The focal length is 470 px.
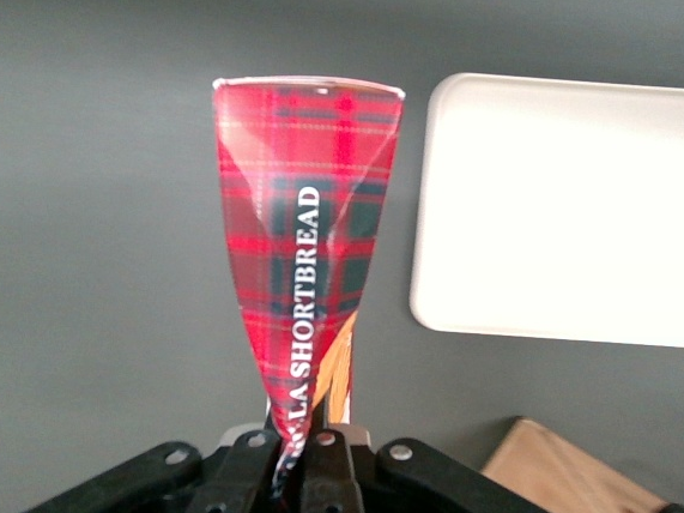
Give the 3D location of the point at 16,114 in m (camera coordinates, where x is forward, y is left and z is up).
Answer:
(0.465, 0.334, 0.146)

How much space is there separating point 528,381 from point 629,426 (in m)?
0.129

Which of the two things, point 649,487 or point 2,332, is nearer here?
point 2,332

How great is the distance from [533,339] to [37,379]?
0.560m

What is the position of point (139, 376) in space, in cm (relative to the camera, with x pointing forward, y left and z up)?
(52.2, 22.9, -13.6)

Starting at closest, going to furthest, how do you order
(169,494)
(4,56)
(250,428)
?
(169,494)
(250,428)
(4,56)

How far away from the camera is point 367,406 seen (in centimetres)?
52.7

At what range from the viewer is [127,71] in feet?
1.500

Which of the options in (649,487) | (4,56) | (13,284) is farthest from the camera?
(649,487)

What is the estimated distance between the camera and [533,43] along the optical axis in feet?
1.486

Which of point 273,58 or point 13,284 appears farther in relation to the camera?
point 13,284

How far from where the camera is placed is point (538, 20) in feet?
1.474

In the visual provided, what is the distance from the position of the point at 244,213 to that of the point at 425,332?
1.419 feet

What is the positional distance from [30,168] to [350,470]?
516 millimetres

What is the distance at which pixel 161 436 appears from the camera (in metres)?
0.537

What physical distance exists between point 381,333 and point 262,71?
0.300 metres

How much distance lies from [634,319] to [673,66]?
0.850 ft

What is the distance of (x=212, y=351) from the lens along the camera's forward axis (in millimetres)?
516

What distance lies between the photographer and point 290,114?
10.0cm

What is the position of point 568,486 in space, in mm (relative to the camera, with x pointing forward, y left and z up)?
(470, -227, -230)

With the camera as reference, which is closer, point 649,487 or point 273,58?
point 273,58

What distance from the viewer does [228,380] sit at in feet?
1.714

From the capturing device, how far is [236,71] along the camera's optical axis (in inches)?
18.02
